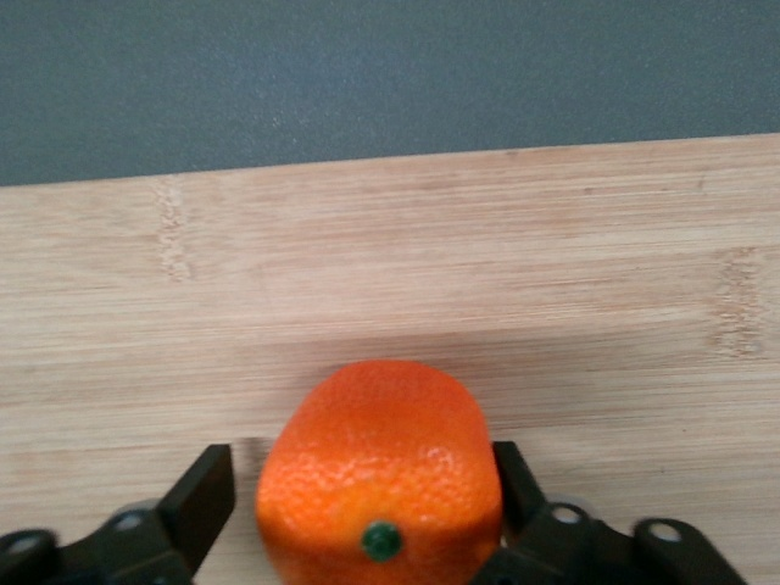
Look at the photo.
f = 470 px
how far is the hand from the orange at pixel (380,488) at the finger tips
Roughly 0.061 m.

